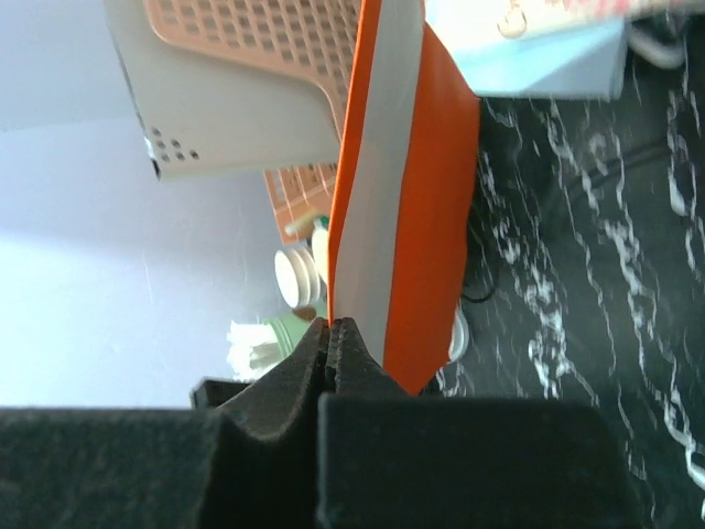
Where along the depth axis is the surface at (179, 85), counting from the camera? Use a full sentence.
The camera sees the surface at (179, 85) at a depth of 51.7 cm.
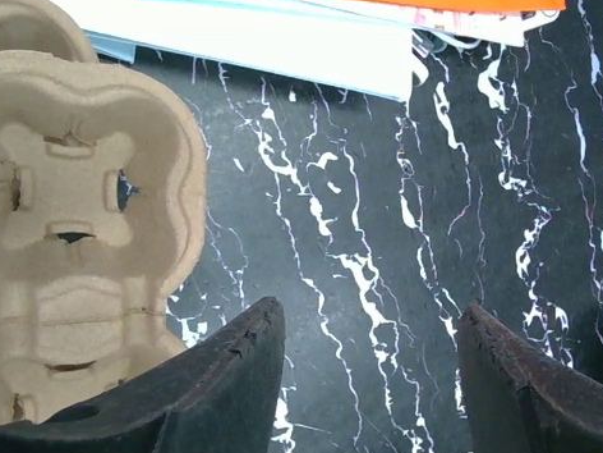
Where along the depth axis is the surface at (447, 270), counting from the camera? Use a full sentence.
The camera sees the surface at (447, 270) at a depth of 43.4 cm.
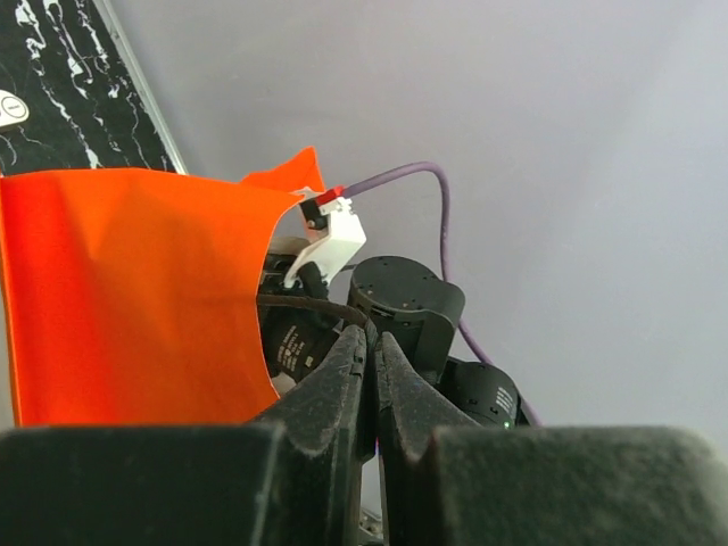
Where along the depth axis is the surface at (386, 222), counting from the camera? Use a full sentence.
The camera sees the surface at (386, 222) at a depth of 62.6 cm.
